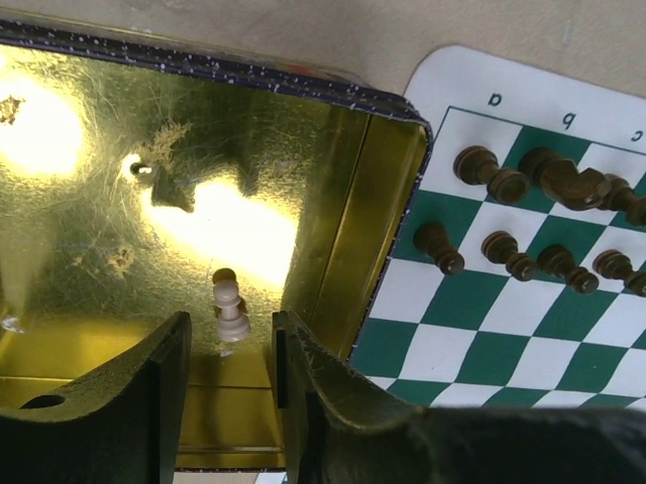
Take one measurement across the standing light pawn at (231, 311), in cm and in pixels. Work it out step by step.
Actual span ≈ 3.0 cm
Opposite edges: (228, 279), (235, 341)
Span in pixels = √((235 - 228)² + (341 - 279)²) = 62 px
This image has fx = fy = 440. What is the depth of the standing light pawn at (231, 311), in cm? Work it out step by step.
Depth = focal length · actual span / span in pixels = 440 · 3.0 / 62 = 21.3 cm
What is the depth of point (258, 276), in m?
0.205
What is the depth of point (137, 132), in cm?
16.4
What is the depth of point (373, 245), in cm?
15.3
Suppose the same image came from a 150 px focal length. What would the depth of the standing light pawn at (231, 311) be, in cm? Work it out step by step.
Depth = focal length · actual span / span in pixels = 150 · 3.0 / 62 = 7.3 cm
